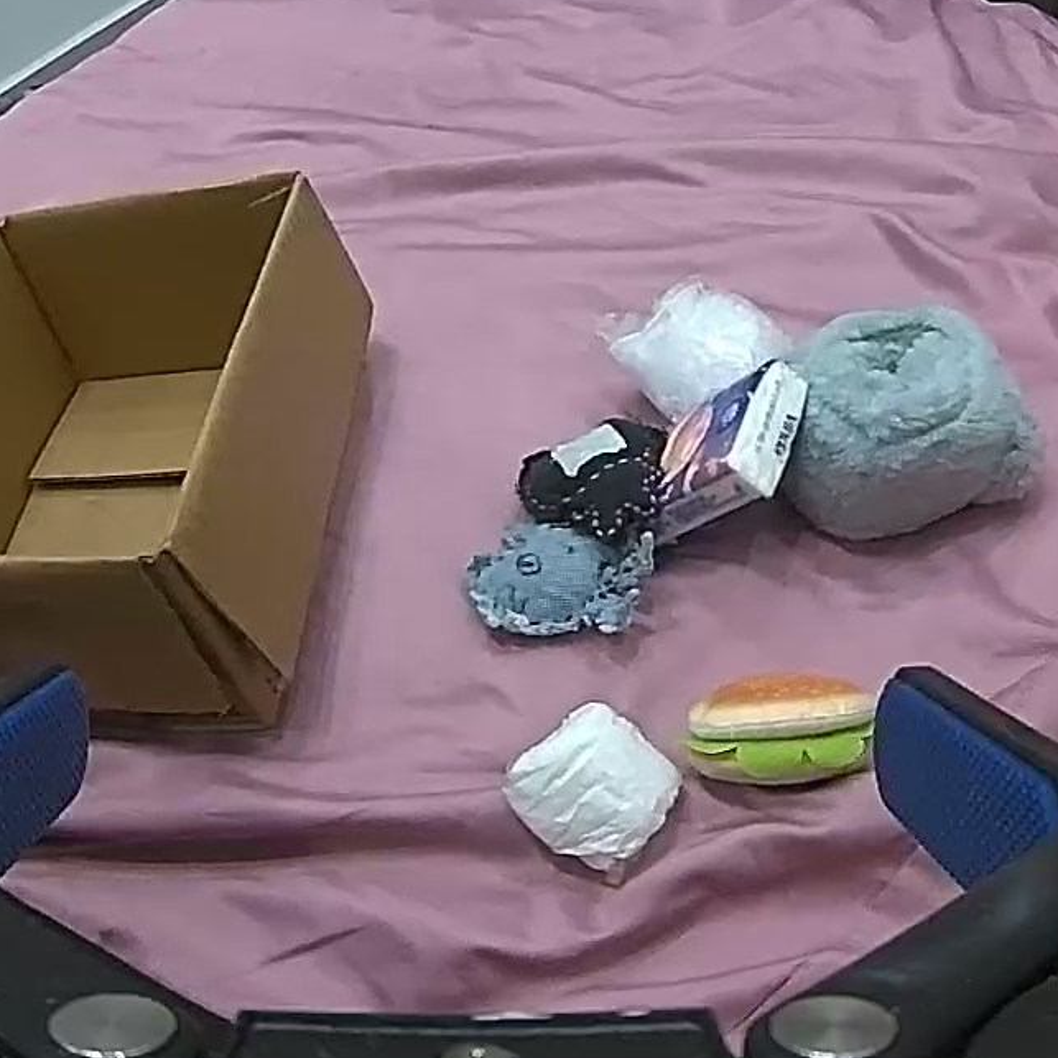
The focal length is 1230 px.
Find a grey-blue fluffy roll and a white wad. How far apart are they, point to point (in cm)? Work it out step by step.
Grey-blue fluffy roll: pixel (912, 422), depth: about 38.1 cm
White wad: pixel (594, 787), depth: about 34.3 cm
Offset across the image: about 14.9 cm
Depth offset = 38.1 - 34.3 = 3.8 cm
Total distance = sqrt(offset across the image^2 + depth offset^2) = sqrt(14.9^2 + 3.8^2) = 15.4 cm
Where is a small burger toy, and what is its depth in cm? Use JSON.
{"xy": [780, 729], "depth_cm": 34.0}
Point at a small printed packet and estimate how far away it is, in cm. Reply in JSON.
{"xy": [731, 446], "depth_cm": 38.8}
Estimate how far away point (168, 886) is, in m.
0.37
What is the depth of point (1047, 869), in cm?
7.0
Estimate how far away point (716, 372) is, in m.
0.45
